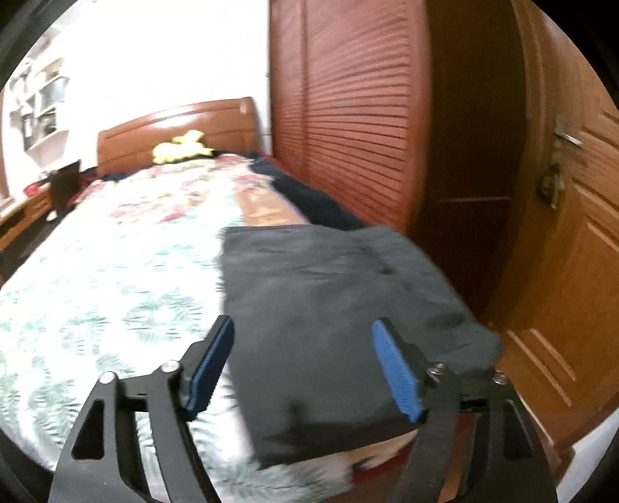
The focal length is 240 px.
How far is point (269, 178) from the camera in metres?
0.863

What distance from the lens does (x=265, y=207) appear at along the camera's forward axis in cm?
63.9

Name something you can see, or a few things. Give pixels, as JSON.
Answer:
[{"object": "desk", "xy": [23, 217]}]

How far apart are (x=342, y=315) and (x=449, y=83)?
0.475 m

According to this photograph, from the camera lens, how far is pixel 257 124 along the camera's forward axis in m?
1.842

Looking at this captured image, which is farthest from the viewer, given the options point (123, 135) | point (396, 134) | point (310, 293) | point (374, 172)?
point (123, 135)

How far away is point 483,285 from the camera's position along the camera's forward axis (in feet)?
2.396

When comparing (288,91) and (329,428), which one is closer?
(329,428)

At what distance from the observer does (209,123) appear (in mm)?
1619

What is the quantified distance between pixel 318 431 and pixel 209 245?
0.484 meters

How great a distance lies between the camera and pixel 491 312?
727mm

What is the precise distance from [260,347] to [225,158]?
1657 millimetres

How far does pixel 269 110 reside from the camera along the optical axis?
1.501 metres

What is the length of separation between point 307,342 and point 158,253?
0.528 meters

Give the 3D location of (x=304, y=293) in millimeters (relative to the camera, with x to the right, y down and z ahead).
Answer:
(2, 36, 233)

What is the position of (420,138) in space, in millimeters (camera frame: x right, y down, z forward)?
(228, -227, 377)

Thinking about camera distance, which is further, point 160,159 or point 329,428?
point 160,159

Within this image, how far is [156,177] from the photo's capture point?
134.4 centimetres
